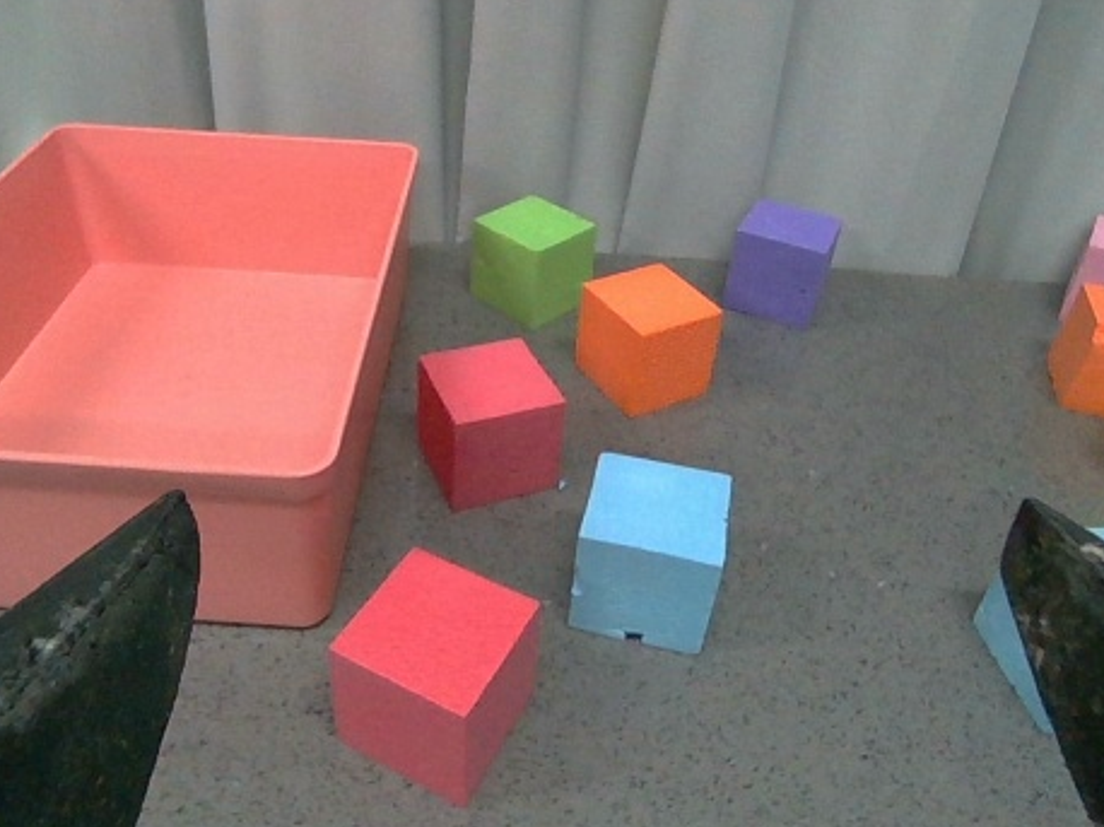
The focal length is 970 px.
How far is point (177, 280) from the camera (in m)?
0.68
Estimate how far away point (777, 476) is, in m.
0.54
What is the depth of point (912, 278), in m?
0.75
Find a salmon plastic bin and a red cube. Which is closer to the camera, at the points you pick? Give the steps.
Salmon plastic bin: at (155, 314), depth ≈ 64.4 cm
Red cube: at (435, 664), depth ≈ 35.2 cm
Depths: 35.2 < 64.4
Closer: red cube
